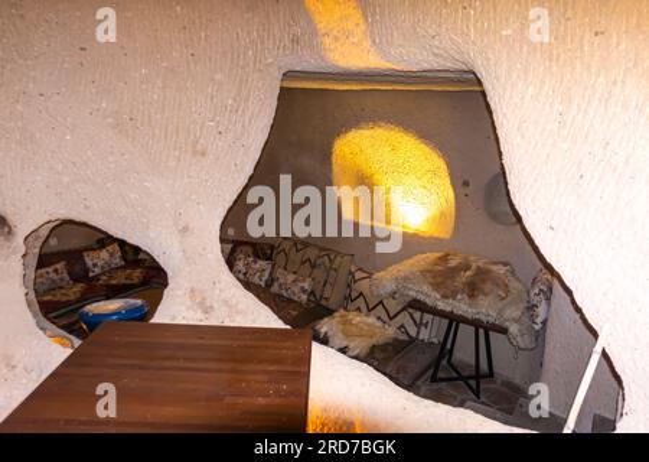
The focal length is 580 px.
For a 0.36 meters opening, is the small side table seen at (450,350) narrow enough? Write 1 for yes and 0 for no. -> 0
